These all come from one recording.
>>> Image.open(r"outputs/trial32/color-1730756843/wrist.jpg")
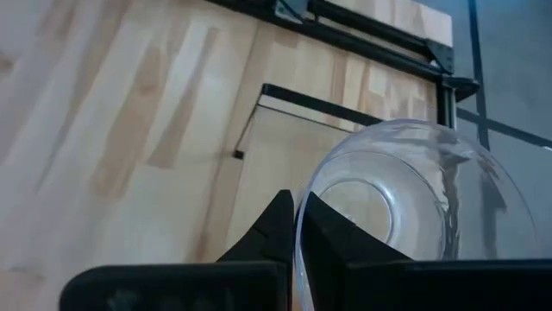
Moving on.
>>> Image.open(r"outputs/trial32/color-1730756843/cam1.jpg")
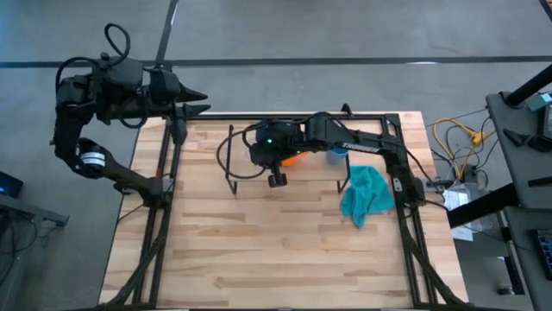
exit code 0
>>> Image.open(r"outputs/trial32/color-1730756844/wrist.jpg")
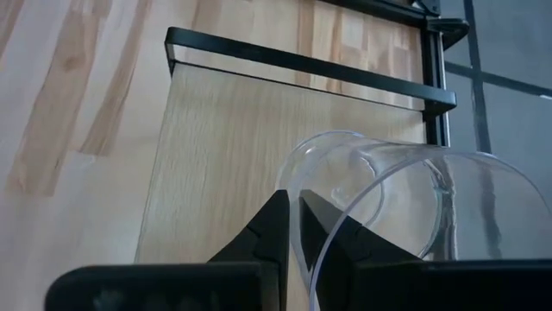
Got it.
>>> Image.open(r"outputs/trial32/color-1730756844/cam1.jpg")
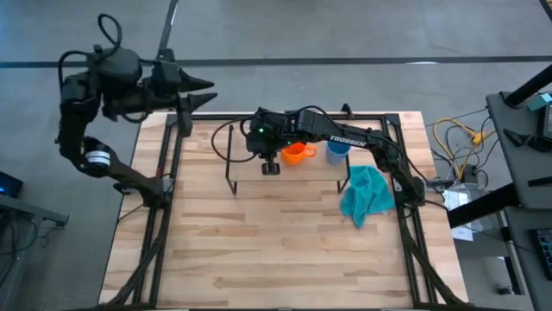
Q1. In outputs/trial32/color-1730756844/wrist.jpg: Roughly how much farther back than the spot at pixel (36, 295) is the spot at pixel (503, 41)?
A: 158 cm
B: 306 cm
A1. A

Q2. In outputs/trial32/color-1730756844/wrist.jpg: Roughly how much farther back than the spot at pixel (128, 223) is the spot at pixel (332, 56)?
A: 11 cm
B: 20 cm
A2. A

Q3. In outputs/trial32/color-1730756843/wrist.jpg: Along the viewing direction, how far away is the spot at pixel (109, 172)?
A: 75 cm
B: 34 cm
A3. B

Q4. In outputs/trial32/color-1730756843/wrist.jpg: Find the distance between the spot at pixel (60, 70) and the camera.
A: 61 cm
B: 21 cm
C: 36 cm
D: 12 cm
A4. C

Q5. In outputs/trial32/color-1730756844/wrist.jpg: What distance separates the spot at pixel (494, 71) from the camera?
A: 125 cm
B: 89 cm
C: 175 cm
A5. C

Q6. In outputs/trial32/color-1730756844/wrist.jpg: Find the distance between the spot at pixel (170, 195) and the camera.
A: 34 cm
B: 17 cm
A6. B

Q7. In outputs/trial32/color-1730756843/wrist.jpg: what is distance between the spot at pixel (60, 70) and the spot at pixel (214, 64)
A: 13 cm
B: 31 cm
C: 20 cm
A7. C

